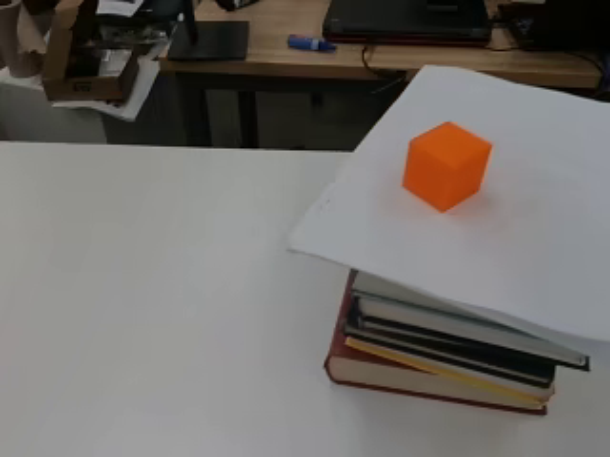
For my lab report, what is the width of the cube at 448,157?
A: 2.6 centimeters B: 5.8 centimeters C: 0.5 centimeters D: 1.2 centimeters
B
